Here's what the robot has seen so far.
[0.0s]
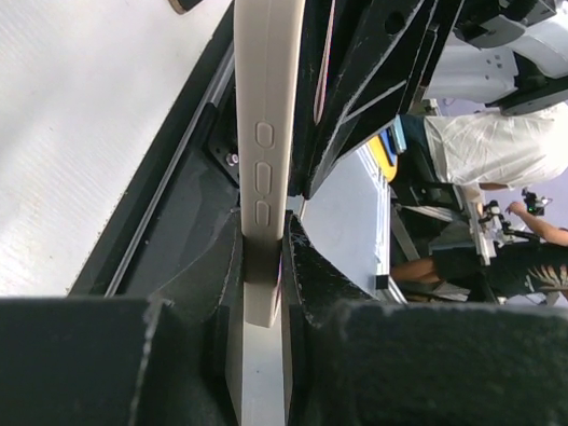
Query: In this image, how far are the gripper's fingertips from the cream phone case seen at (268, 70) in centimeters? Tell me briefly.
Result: The separation between the fingertips and the cream phone case seen at (268, 70) measures 7.6 cm.
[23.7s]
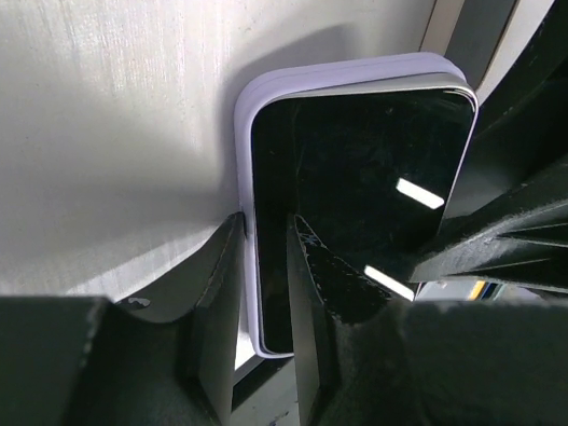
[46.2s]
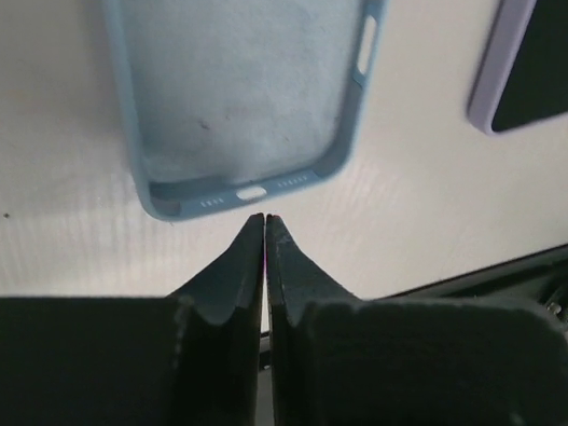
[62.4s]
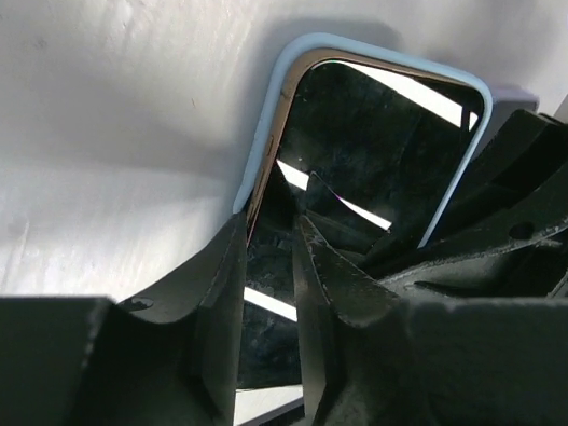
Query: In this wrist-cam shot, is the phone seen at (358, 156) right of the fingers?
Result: yes
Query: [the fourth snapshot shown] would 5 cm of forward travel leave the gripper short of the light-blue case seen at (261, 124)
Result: no
